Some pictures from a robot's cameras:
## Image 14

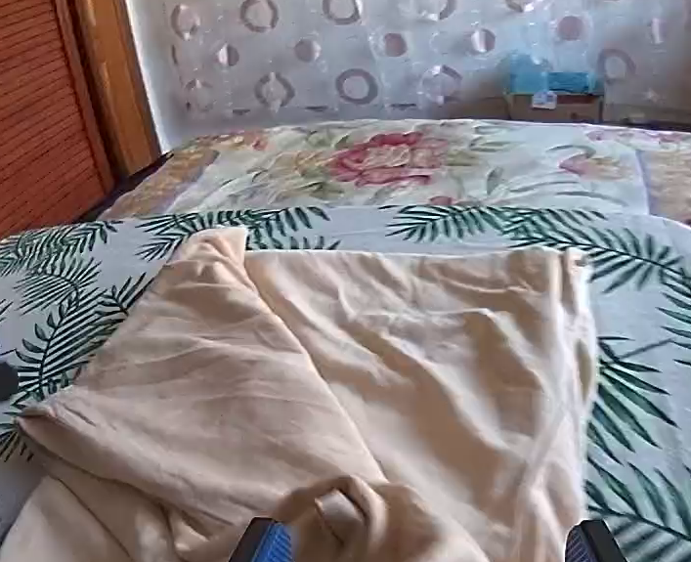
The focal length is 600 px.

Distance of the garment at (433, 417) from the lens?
246 millimetres.

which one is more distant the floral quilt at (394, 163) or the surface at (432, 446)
The floral quilt at (394, 163).

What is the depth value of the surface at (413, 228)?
429 millimetres.

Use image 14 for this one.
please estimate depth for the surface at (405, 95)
2165 millimetres.

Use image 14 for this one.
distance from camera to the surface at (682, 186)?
1086 millimetres.

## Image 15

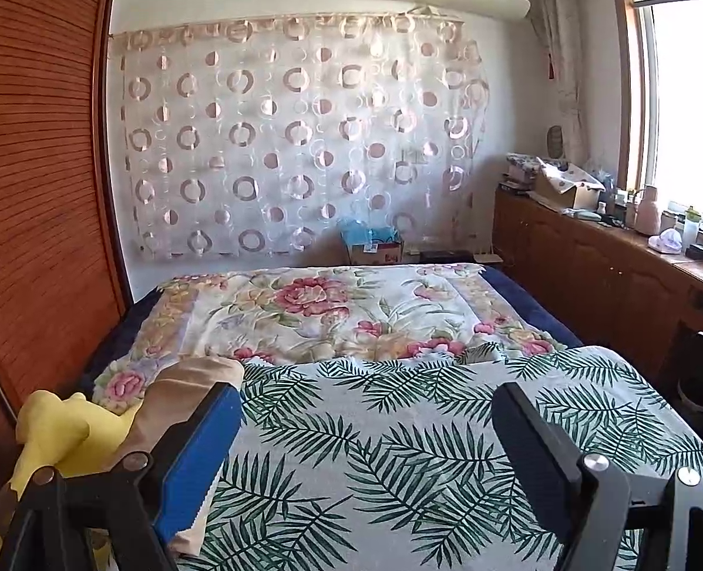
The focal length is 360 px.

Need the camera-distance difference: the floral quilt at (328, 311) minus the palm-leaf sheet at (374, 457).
832 millimetres.

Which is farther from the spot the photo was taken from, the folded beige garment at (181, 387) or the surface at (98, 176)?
The surface at (98, 176).

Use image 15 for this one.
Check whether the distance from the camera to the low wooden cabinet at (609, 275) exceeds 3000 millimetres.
No.

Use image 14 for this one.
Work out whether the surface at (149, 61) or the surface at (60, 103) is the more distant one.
The surface at (149, 61).

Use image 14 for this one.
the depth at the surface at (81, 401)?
248 millimetres.

